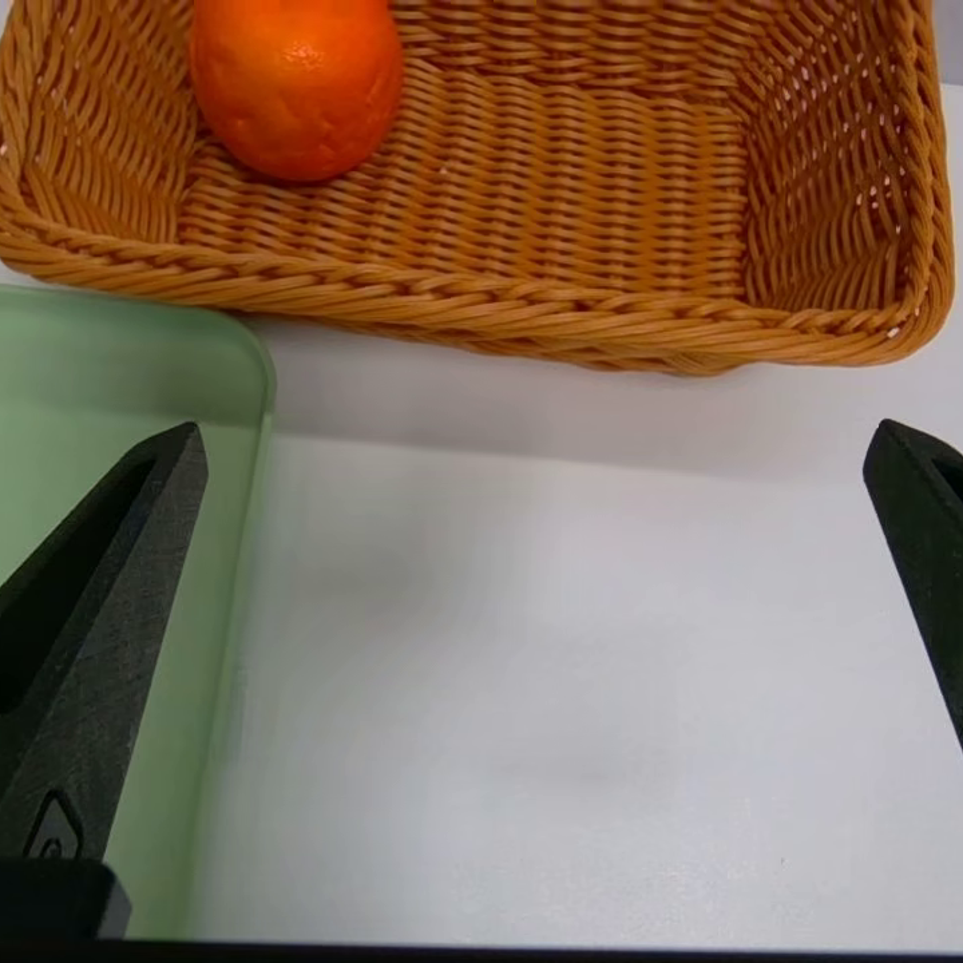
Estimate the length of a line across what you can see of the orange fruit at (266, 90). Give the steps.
Physical size ≈ 7.1 cm
Edges: (194, 90), (400, 90)
Size in the image = 400 − 194 = 206 px
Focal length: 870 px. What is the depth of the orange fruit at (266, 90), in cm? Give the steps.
Depth = focal length × physical size ÷ size in the image = 870 × 7.1 ÷ 206 = 30.0 cm
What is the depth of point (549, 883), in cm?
28.4
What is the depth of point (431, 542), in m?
0.32
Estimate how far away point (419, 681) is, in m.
0.30
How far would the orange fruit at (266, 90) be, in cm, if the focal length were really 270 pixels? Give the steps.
Depth = focal length × physical size ÷ size in the image = 270 × 7.1 ÷ 206 = 9.3 cm
